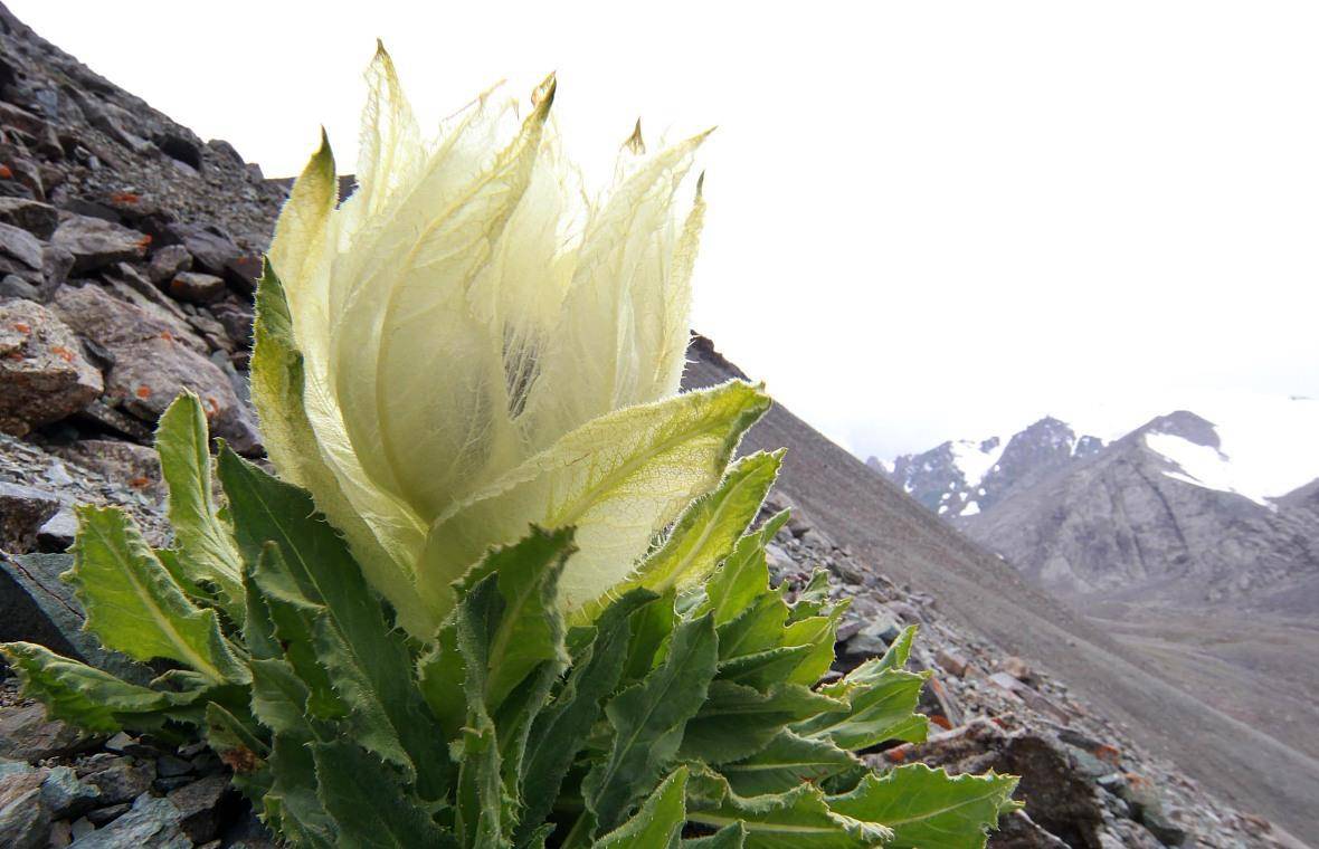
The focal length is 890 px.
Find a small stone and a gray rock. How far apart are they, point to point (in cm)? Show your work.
Small stone: pixel (97, 242), depth ≈ 132.1 cm
Gray rock: pixel (154, 363), depth ≈ 100.8 cm
Offset in the image plane ≈ 33.1 cm
Depth offset = 132.1 − 100.8 = 31.3 cm
Total distance = √(offset in the image plane² + depth offset²) = √(33.1² + 31.3²) = 45.6 cm
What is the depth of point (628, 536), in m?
0.364
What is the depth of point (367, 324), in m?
0.351
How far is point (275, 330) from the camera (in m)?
0.334
